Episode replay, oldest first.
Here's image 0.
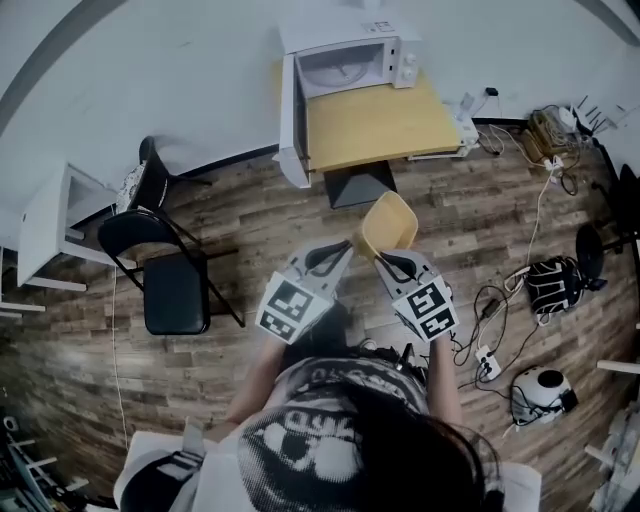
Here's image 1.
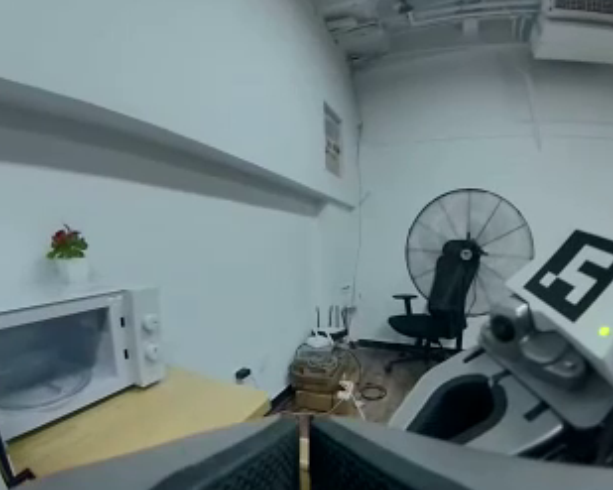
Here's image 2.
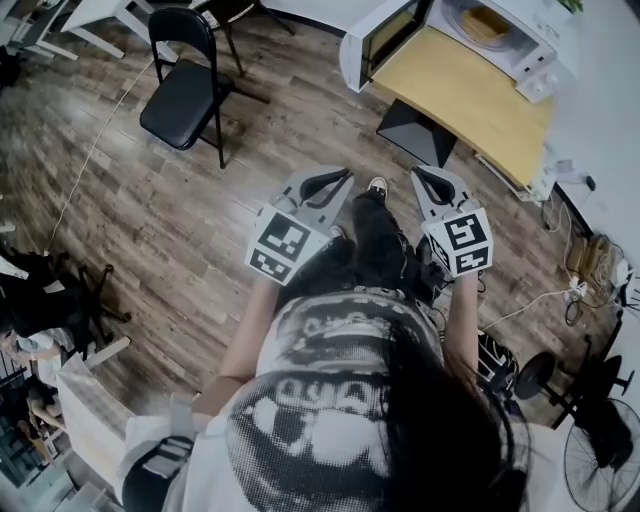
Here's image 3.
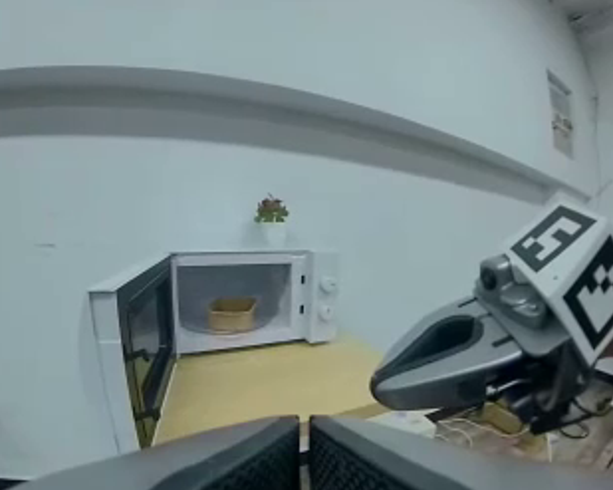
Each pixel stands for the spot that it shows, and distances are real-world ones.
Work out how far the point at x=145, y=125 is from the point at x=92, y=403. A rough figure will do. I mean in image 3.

That's roughly 87 cm.

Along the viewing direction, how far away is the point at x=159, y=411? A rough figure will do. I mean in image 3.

I'd say 40 cm.

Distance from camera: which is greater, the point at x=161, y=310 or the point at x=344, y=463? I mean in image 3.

the point at x=161, y=310

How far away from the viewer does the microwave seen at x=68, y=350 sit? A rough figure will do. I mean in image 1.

Roughly 66 cm.

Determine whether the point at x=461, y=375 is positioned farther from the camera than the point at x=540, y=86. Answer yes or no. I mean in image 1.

No

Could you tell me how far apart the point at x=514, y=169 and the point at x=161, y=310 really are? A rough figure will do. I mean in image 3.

The distance is about 188 cm.

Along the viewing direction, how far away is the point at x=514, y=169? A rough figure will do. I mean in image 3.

Looks like 153 cm.

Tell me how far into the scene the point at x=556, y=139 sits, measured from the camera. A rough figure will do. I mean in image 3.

Roughly 159 cm from the viewpoint.

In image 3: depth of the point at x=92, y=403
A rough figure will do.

26 cm, roughly.

